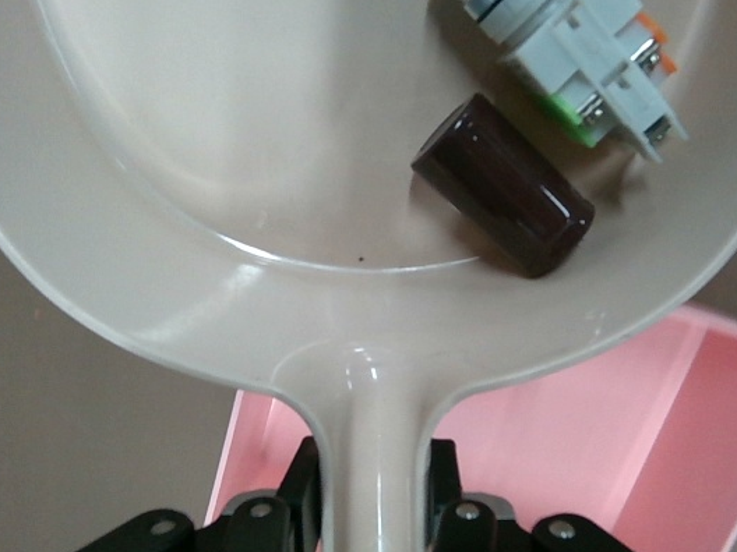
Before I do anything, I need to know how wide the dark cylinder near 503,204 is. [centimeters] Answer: about 3.0 centimeters
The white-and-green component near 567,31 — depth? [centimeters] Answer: about 15.6 centimeters
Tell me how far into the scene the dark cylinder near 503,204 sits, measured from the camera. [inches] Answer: about 6.7 inches
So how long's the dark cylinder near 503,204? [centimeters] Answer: about 5.7 centimeters
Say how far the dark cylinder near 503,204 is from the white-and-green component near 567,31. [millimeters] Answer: about 53 millimeters
